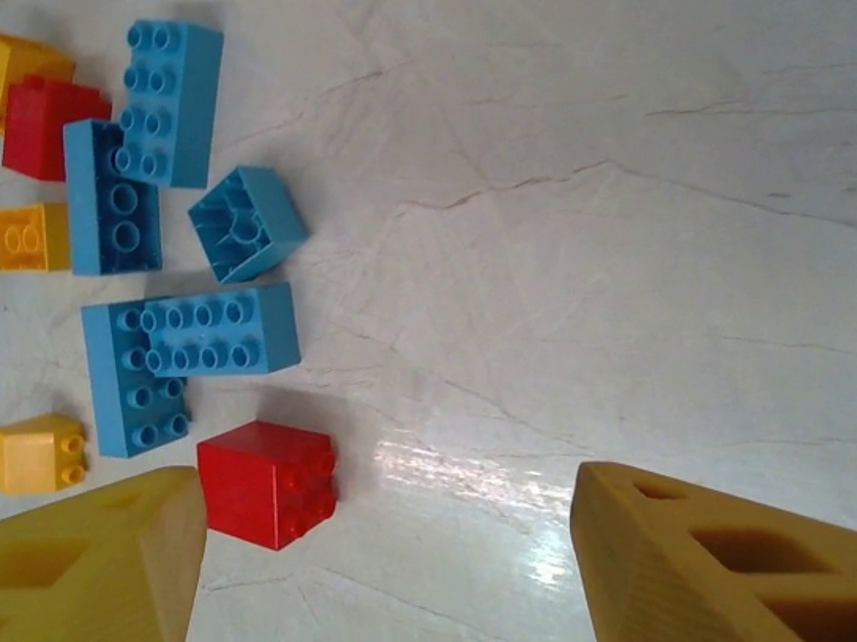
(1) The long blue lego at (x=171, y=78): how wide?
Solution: 35 millimeters
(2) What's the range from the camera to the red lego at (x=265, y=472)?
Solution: 209 millimeters
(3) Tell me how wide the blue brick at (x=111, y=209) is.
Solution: 36 millimeters
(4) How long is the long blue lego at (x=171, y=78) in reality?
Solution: 63 millimeters
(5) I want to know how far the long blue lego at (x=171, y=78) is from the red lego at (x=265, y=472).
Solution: 150 millimeters
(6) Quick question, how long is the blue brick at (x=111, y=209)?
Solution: 63 millimeters
